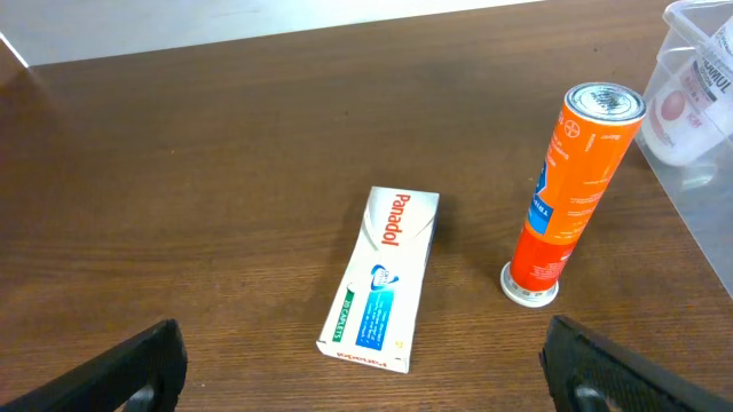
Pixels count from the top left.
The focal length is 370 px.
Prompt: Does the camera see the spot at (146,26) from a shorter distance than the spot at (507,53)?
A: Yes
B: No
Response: B

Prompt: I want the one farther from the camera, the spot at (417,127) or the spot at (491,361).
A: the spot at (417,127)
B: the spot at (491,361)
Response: A

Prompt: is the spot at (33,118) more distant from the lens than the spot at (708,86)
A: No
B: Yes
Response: B

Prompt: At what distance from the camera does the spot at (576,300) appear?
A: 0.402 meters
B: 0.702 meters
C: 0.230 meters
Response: C

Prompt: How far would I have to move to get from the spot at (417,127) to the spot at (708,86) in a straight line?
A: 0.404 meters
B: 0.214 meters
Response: B

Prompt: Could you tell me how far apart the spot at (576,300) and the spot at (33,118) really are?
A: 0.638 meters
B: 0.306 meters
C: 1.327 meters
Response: A

